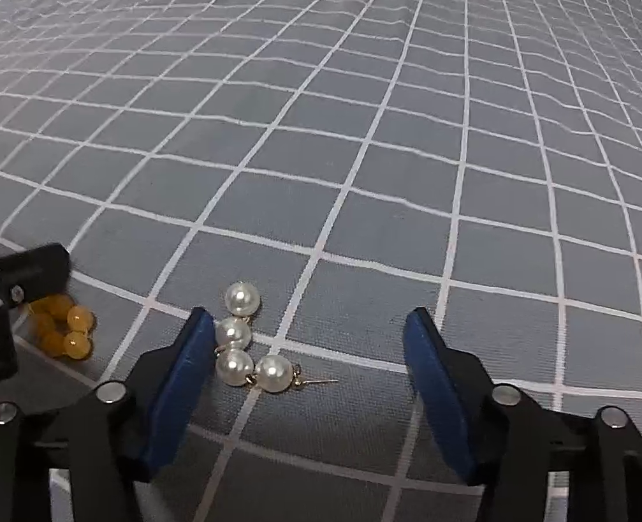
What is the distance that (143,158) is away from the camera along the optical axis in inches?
6.99

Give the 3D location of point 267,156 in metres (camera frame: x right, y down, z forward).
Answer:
(-0.025, -0.049, 0.180)

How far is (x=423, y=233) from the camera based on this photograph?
15.5 centimetres

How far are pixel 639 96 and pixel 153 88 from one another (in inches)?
16.37

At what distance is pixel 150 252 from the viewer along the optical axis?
5.71 inches

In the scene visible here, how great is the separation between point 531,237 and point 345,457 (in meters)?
0.119

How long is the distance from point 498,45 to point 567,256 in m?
0.235

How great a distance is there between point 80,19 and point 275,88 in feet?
1.011

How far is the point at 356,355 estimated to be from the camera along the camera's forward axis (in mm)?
124

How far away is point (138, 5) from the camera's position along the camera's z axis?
0.323 meters

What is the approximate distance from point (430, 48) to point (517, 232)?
187mm

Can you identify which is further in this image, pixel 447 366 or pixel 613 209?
pixel 613 209

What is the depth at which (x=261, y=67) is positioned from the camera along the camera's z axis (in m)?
0.233

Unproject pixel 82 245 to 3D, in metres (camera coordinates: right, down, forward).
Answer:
(-0.101, -0.004, 0.145)

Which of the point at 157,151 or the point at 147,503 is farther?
the point at 157,151

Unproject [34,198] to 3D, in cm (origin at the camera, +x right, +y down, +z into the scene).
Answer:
(-14.6, -2.8, 15.9)

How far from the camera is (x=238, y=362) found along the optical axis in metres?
0.118

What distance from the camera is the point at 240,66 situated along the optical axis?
0.770 feet

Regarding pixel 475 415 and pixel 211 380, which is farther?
pixel 211 380

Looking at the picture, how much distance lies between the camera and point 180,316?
0.426 ft

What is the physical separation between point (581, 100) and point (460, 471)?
29.3 centimetres

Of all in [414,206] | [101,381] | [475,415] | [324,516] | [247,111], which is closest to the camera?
[475,415]

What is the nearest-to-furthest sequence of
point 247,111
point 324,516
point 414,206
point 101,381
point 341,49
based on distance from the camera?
point 324,516 → point 101,381 → point 414,206 → point 247,111 → point 341,49
